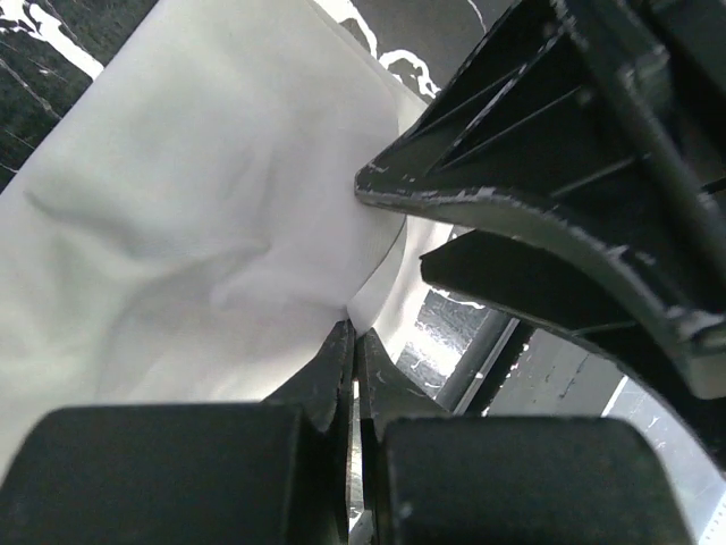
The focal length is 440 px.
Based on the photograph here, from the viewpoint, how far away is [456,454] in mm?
32

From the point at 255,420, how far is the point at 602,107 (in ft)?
0.323

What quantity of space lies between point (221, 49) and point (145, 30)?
1.00 inches

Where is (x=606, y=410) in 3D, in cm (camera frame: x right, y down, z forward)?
(18.9, 10.5, 34.4)

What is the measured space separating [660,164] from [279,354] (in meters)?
0.164

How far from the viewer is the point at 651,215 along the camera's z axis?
7.5 cm

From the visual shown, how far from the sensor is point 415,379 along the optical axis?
24.6cm

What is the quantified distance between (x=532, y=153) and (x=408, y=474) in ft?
0.303

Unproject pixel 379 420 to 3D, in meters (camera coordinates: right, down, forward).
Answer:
(0.002, 0.022, 0.069)

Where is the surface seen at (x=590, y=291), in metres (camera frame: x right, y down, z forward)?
(0.071, 0.005, 0.138)

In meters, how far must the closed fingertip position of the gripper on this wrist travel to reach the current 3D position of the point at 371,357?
0.042

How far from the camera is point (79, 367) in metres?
0.161

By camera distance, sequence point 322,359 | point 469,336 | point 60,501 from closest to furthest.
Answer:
point 60,501
point 322,359
point 469,336

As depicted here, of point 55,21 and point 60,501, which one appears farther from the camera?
point 55,21

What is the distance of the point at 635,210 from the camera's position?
0.256 ft

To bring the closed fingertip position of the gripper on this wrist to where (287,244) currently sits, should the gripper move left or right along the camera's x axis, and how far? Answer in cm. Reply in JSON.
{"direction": "left", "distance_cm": 3.1}

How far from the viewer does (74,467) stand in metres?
0.031

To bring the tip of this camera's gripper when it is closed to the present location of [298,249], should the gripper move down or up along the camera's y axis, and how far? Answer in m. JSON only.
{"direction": "up", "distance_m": 0.031}

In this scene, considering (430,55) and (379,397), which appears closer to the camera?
(379,397)

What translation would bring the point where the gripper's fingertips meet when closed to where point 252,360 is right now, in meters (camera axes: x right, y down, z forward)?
(-0.047, 0.017, 0.044)

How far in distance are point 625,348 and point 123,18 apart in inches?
7.47

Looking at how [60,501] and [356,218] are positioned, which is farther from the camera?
[356,218]

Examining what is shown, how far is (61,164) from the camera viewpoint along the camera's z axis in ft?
0.469

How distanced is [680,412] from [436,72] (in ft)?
0.563

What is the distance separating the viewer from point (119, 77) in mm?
149

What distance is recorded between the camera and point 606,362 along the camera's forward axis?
32.9 centimetres

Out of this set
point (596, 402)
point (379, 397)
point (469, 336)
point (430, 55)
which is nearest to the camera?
point (379, 397)
